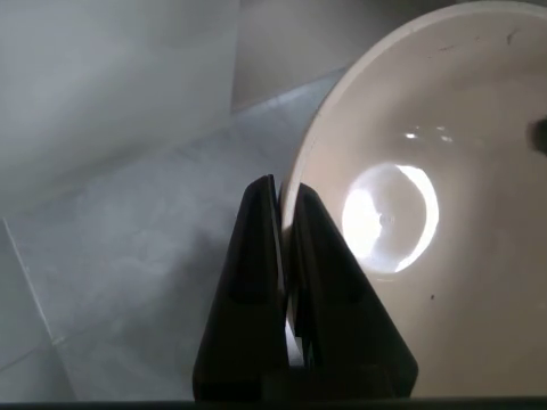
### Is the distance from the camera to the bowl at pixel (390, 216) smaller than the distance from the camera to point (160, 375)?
Yes

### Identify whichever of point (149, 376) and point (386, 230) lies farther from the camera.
Point (149, 376)

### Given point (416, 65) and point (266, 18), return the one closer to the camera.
Point (416, 65)

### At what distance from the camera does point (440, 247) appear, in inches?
7 inches

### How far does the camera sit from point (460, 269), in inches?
7 inches

